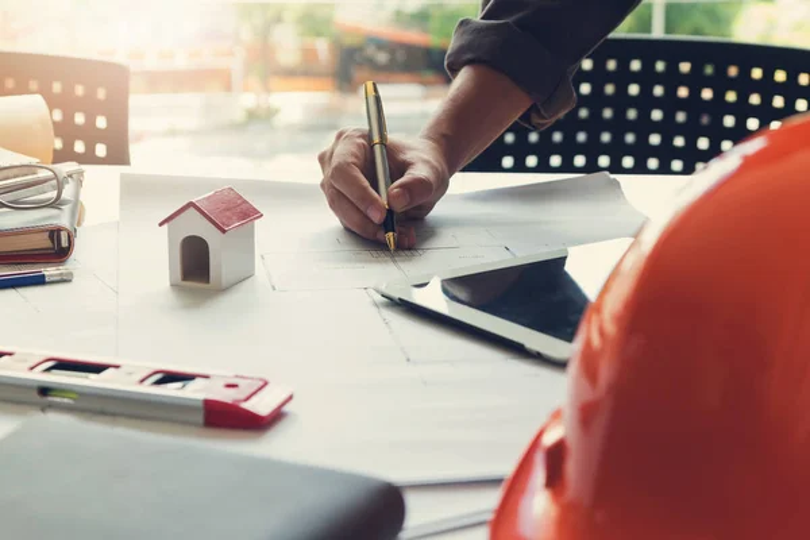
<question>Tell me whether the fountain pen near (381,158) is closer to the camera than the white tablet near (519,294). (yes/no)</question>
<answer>no</answer>
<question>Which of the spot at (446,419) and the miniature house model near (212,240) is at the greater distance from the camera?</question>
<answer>the miniature house model near (212,240)</answer>
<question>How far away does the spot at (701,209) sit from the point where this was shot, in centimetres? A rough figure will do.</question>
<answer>about 72 cm</answer>
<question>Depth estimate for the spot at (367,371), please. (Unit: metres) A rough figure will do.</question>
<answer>about 0.99 m</answer>
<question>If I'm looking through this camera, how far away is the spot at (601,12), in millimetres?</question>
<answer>about 1458 mm</answer>
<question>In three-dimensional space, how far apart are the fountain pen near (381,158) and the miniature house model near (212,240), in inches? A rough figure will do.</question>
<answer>about 9 in</answer>
